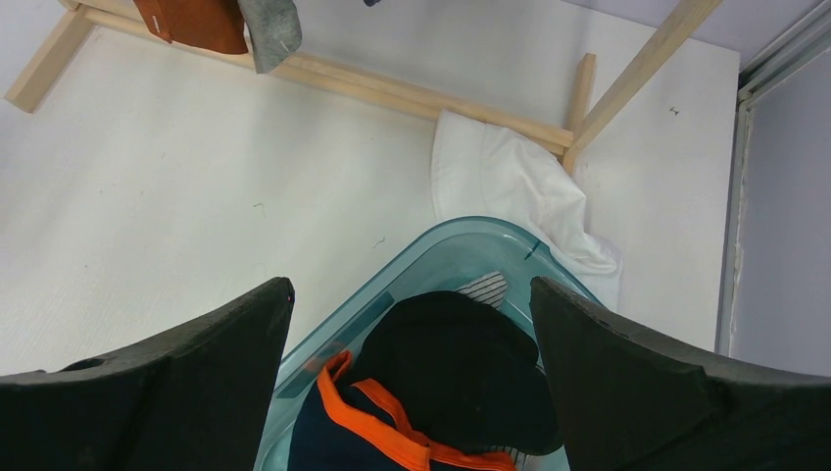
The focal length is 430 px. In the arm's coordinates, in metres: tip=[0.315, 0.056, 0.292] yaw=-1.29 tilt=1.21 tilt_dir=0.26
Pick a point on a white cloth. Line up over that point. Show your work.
White cloth: pixel (500, 179)
Where the gripper would land: (396, 340)
Gap right in the picture: about 0.106 m
Gap up in the picture: about 0.167 m
Picture right, in the arm's axes = (cos(yaw), sin(yaw)) = (cos(-1.29), sin(-1.29)) = (0.277, -0.961)
Picture up, in the arm's axes = (-sin(yaw), cos(yaw)) = (0.961, 0.277)
Move = gap right * picture right + gap up * picture up = 0.106 * (0.277, -0.961) + 0.167 * (0.961, 0.277) = (0.190, -0.056) m
New position = tip + move = (0.315, 0.056) + (0.190, -0.056) = (0.505, 0.000) m
Distance to move = sqrt(0.190^2 + (-0.056)^2) = 0.198 m
Lined up already (within 0.02 m)? 0.198 >= 0.02, so no
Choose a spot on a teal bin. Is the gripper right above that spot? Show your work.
Teal bin: pixel (468, 247)
Where the gripper would land: (396, 340)
Gap right in the picture: about 0.064 m
Gap up in the picture: about 0.080 m
Picture right, in the arm's axes = (cos(yaw), sin(yaw)) = (cos(-1.29), sin(-1.29)) = (0.277, -0.961)
Picture up, in the arm's axes = (-sin(yaw), cos(yaw)) = (0.961, 0.277)
Move = gap right * picture right + gap up * picture up = 0.064 * (0.277, -0.961) + 0.080 * (0.961, 0.277) = (0.095, -0.039) m
New position = tip + move = (0.315, 0.056) + (0.095, -0.039) = (0.410, 0.017) m
Distance to move = sqrt(0.095^2 + (-0.039)^2) = 0.103 m
Lined up (within 0.02 m)? 0.103 >= 0.02, so no
